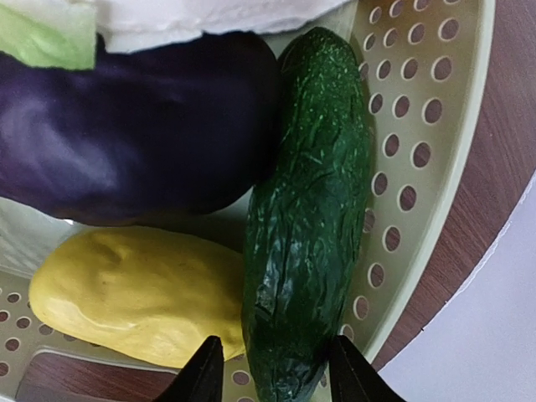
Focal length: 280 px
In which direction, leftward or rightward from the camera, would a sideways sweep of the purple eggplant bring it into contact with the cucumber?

rightward

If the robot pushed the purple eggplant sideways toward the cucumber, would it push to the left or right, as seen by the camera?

right

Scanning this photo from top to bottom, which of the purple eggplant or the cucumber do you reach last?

the cucumber

